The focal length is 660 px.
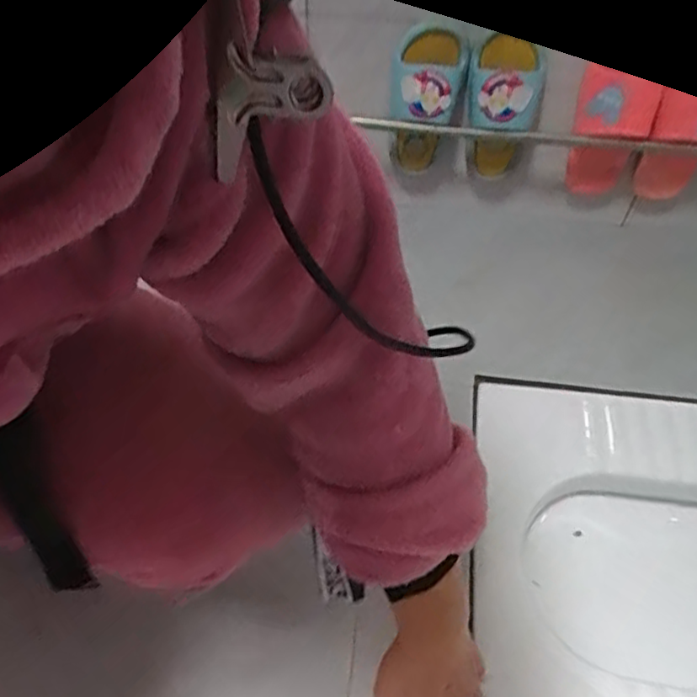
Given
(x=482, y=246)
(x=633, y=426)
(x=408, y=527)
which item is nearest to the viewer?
(x=408, y=527)

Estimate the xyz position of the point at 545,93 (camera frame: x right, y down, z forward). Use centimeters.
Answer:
(25.4, -32.7, 84.8)

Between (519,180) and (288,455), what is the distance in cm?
68.1

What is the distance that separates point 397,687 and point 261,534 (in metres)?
0.16

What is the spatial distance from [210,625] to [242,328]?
1.402ft

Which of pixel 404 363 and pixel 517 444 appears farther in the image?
pixel 517 444

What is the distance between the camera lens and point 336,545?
41.2 centimetres

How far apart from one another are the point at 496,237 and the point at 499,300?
102 millimetres

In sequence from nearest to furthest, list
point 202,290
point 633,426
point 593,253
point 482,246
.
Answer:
point 202,290 → point 633,426 → point 593,253 → point 482,246

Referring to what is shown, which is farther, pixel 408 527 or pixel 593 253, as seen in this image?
pixel 593 253

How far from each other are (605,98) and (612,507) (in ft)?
1.67

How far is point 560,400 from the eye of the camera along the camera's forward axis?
0.81 m

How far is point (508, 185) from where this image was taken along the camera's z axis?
967 millimetres

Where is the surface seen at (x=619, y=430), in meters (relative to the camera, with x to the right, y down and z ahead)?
(0.318, 0.096, 0.775)

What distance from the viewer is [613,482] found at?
0.77m

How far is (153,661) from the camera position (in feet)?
2.06

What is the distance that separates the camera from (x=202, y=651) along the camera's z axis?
0.63 metres

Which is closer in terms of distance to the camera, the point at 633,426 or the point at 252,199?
the point at 252,199

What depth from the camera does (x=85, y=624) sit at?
0.65 metres

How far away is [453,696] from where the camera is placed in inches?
19.33

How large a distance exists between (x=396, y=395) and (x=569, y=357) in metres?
0.77

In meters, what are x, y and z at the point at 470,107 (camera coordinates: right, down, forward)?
(0.156, -0.310, 0.848)

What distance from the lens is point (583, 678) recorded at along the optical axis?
2.026 feet
